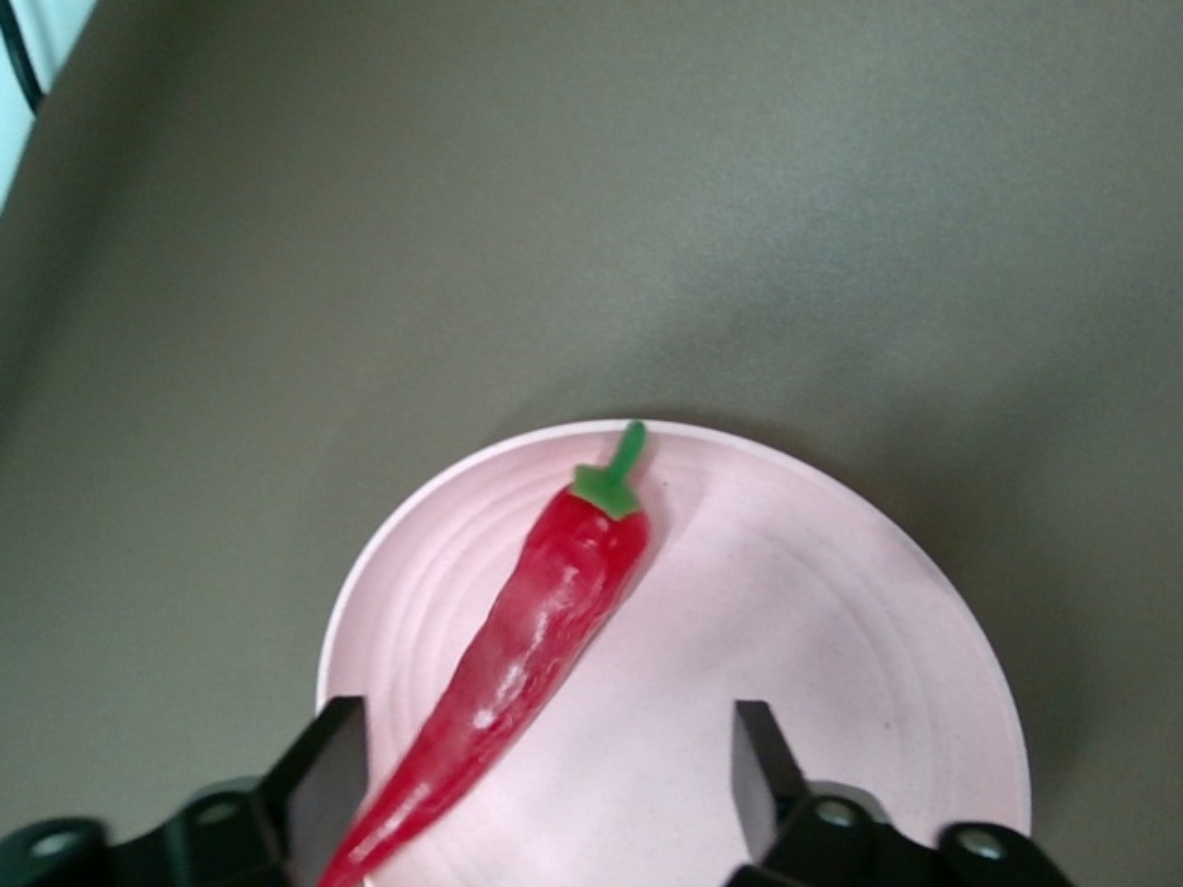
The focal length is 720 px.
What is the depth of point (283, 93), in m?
0.227
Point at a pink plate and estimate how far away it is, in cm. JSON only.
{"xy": [782, 592], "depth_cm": 20.1}
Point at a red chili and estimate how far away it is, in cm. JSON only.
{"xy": [588, 536], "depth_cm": 18.1}
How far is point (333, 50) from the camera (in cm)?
22.0
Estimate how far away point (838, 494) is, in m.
0.176
